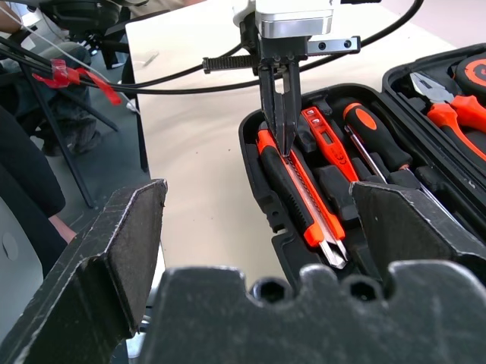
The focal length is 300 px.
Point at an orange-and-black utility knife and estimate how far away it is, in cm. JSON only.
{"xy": [320, 227], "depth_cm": 21.2}
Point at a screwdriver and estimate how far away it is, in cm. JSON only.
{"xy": [363, 121], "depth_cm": 26.3}
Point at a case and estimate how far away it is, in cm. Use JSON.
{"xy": [456, 181], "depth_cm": 21.0}
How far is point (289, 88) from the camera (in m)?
0.233
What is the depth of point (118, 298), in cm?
6.2
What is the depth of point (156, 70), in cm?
44.0
